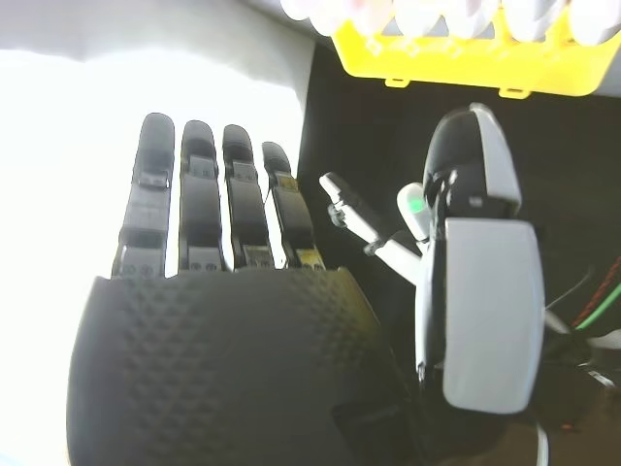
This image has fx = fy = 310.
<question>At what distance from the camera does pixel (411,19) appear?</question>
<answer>25 centimeters</answer>
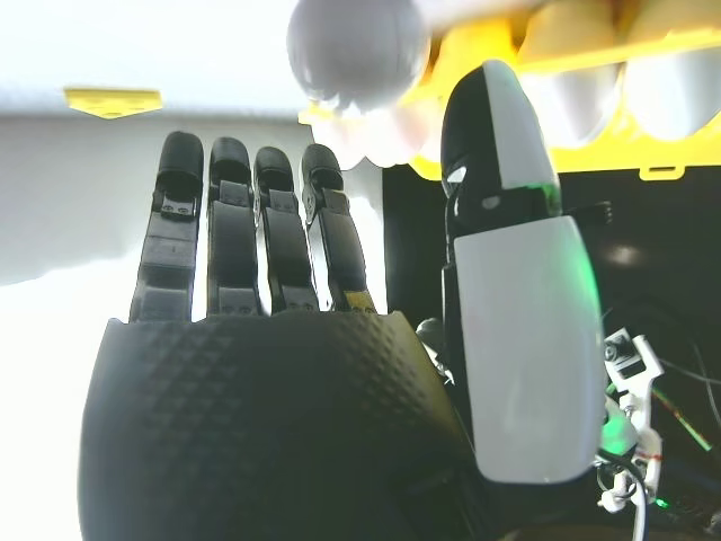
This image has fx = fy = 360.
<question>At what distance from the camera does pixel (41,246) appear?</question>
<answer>28 centimeters</answer>
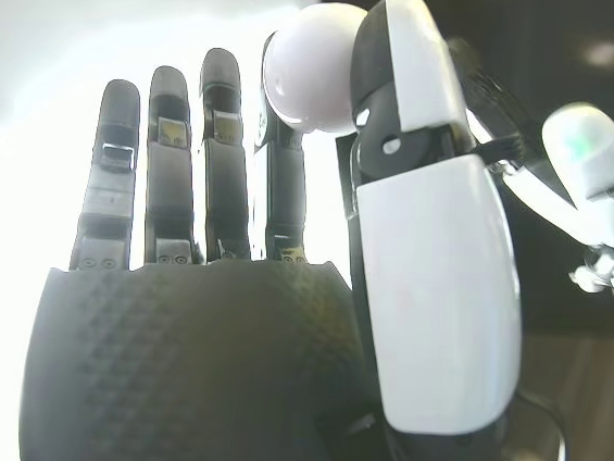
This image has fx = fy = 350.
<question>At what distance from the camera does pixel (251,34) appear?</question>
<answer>36 centimeters</answer>
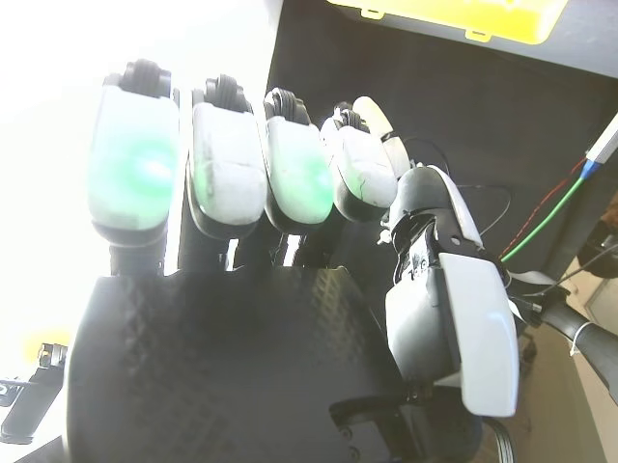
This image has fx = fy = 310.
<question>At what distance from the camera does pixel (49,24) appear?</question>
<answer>29 centimeters</answer>
